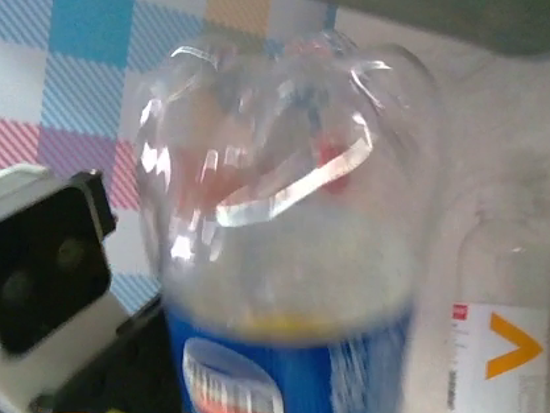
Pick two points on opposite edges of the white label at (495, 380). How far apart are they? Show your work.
True size ≈ 6.2 cm
Endpoints: (449, 379), (544, 382)
Apparent size = √((544 − 449)² + (382 − 379)²) = 95 px
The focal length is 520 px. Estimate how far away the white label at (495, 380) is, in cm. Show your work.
Distance from the camera = focal length × true size / apparent size = 520 × 6.2 / 95 = 33.9 cm
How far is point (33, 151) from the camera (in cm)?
61.0
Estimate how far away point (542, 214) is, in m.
0.389
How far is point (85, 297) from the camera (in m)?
0.161
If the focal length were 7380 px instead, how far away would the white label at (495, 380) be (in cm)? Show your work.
Distance from the camera = focal length × true size / apparent size = 7380 × 6.2 / 95 = 481.6 cm
